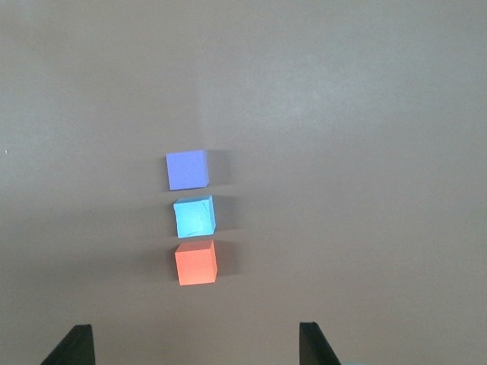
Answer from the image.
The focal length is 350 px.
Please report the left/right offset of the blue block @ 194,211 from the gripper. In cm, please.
left: 2.7cm
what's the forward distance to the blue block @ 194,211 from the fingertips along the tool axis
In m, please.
0.422m
